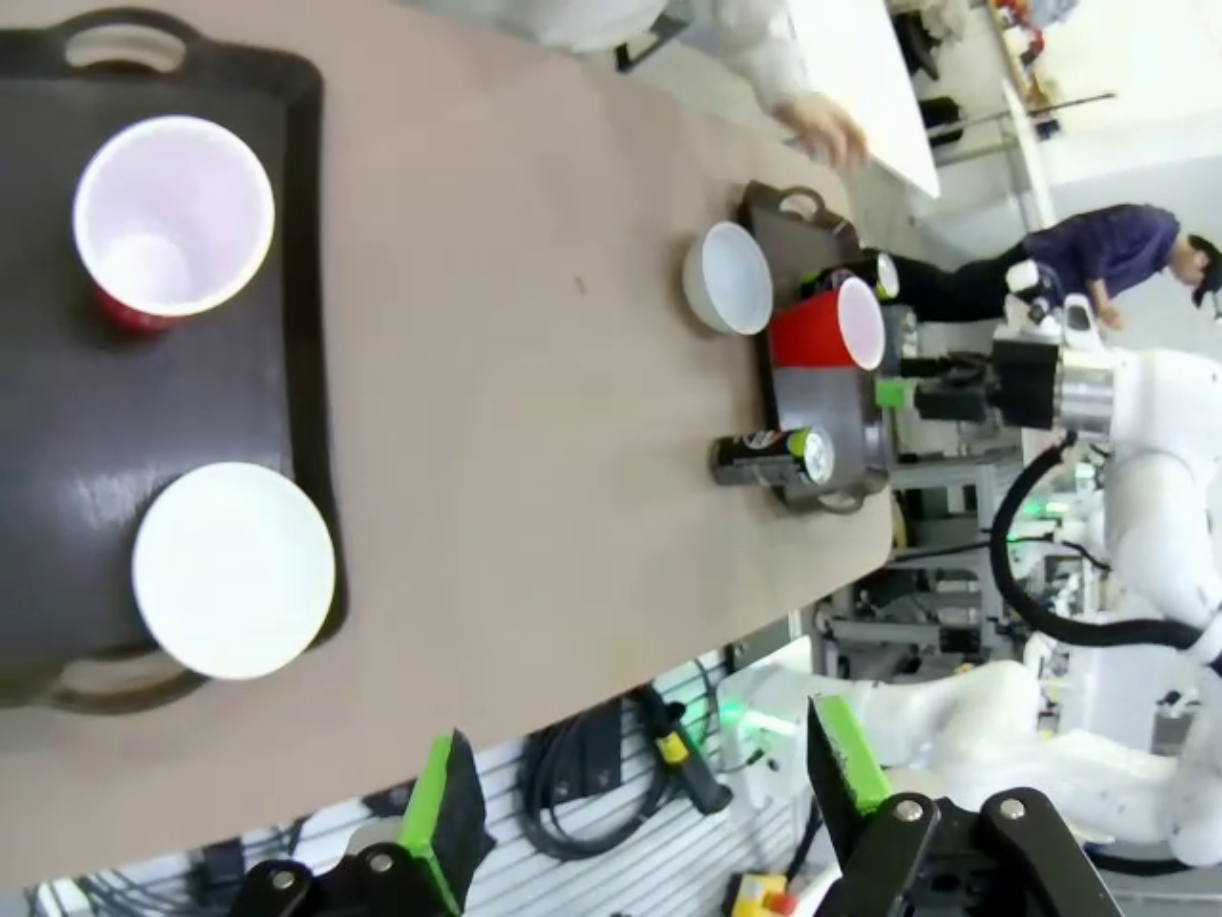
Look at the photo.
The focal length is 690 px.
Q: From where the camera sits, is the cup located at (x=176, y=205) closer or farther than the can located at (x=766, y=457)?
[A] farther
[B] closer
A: [B]
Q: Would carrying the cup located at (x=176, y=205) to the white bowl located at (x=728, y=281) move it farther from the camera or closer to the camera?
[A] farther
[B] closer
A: [A]
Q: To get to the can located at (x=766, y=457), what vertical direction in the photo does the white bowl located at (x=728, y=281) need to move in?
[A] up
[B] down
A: [B]
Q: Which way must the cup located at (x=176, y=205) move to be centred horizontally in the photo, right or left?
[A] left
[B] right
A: [B]
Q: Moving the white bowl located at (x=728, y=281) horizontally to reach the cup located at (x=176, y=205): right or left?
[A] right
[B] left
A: [B]
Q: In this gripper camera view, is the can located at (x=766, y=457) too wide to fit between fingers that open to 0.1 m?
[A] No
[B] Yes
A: [A]
